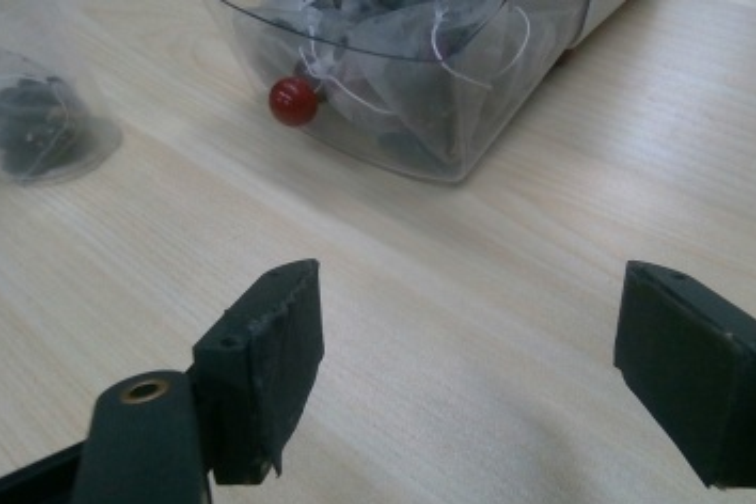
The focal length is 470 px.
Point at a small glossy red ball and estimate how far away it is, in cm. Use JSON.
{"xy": [293, 97], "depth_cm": 16.4}
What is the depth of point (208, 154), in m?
0.199
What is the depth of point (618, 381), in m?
0.139
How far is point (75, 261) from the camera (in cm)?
16.4
